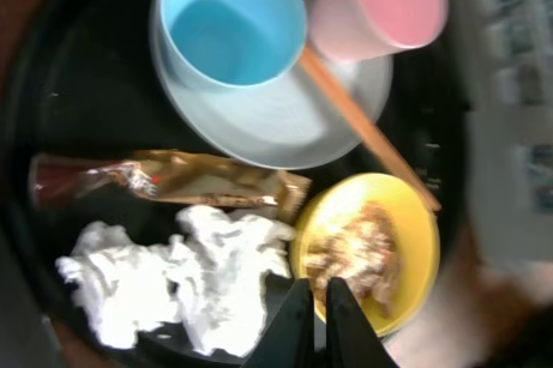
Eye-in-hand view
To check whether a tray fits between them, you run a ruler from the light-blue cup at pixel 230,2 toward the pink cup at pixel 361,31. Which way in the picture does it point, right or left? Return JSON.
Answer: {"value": "right"}
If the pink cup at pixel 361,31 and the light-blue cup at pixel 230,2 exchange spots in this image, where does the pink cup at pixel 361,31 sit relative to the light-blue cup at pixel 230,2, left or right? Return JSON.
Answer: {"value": "left"}
